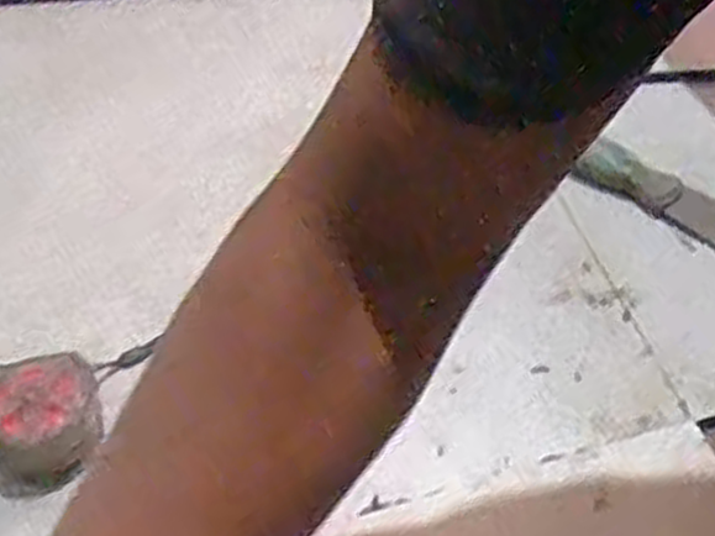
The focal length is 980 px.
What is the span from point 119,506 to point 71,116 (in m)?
0.419

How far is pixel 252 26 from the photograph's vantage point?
71.9 centimetres

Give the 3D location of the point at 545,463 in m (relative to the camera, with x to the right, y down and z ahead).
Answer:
(0.103, 0.108, 0.538)

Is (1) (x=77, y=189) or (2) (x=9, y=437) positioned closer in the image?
(2) (x=9, y=437)

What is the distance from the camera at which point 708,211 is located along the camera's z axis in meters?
0.643

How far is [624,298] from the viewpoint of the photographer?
1.997ft

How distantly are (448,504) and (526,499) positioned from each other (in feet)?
0.137

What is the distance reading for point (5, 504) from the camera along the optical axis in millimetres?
541

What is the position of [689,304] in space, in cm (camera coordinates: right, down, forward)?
(20.7, 2.3, 60.5)

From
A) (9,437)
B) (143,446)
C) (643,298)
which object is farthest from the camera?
(643,298)

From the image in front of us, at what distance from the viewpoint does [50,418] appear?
0.541 metres

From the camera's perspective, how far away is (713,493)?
50.2 cm

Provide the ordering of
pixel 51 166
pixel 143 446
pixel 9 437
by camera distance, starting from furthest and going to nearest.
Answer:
pixel 51 166
pixel 9 437
pixel 143 446

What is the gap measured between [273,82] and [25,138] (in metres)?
0.188

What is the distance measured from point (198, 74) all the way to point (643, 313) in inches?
14.14

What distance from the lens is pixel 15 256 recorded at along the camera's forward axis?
0.704m

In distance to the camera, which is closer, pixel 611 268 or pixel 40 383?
pixel 40 383

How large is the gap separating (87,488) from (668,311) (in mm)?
396

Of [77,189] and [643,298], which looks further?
[77,189]

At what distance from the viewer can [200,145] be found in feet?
2.440

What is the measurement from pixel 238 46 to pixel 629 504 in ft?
1.392

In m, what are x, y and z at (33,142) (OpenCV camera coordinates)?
(-0.224, -0.087, 0.684)

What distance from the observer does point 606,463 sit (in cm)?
53.4
